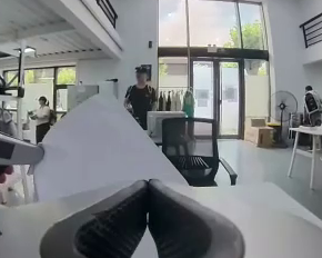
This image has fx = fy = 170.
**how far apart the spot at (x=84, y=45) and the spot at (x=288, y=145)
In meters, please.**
about 6.29 m

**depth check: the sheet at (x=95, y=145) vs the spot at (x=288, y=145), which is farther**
the spot at (x=288, y=145)

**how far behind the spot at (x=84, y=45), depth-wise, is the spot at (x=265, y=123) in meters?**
about 0.87 m

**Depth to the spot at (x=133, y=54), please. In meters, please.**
about 4.43 m

